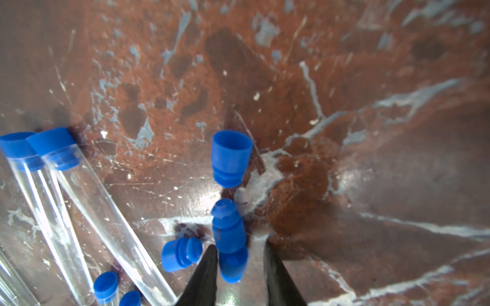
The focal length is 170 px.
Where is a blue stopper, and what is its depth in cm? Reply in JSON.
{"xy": [232, 145], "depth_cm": 6.4}
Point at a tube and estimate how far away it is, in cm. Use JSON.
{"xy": [53, 143], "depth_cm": 8.9}
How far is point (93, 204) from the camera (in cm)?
11.7
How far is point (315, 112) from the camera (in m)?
0.064
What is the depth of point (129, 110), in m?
0.084
